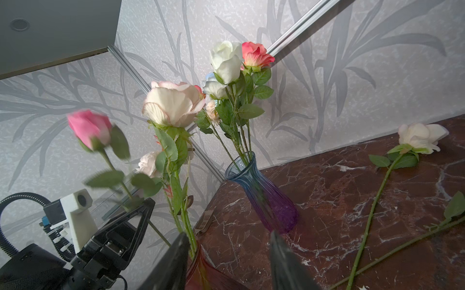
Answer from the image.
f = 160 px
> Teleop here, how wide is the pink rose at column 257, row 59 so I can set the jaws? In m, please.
0.073
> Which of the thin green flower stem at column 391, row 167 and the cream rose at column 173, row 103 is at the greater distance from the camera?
thin green flower stem
